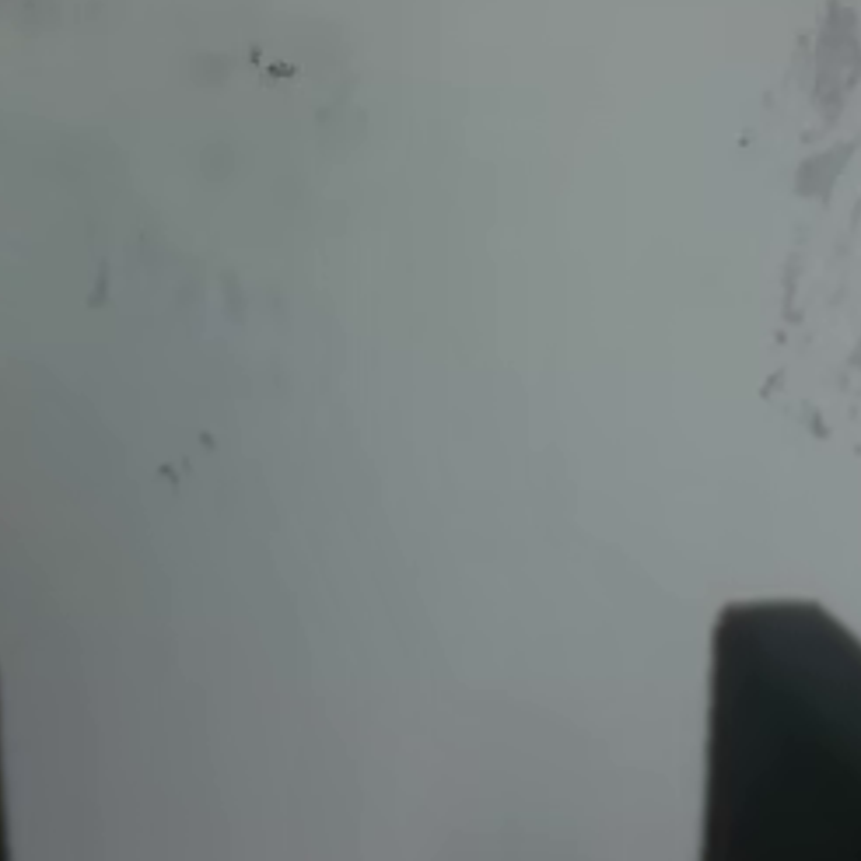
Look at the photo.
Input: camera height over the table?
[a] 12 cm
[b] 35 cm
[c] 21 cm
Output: b
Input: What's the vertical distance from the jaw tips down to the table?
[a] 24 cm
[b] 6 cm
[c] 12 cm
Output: a
